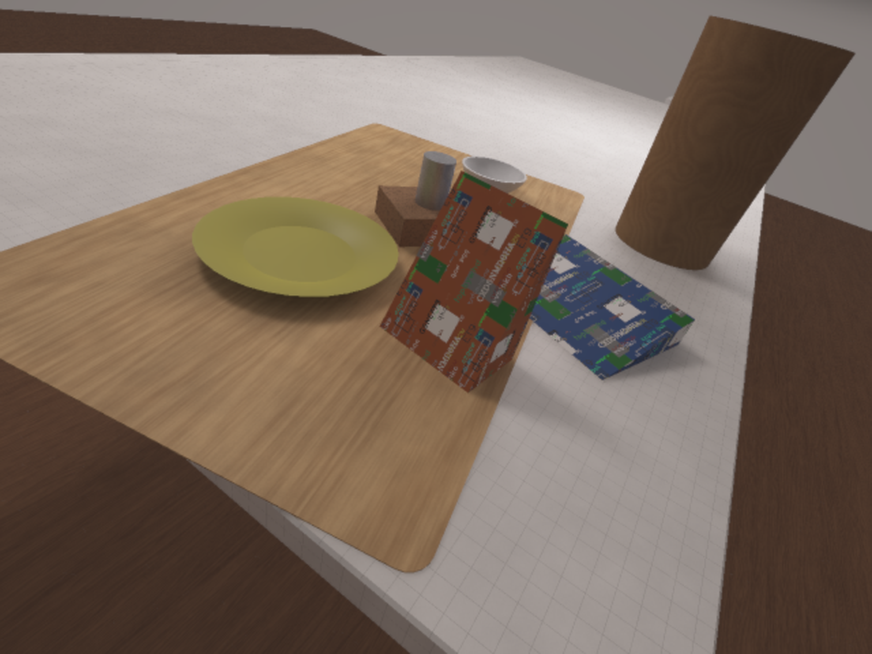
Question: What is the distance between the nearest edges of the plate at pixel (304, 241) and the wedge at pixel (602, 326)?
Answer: 0.080 m

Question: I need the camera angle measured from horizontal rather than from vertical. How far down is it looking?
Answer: 36 deg

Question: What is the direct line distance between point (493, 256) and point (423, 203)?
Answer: 0.176 m

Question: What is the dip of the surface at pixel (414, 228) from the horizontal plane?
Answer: 90 deg

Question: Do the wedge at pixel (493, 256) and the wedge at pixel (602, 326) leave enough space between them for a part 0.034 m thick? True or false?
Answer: true

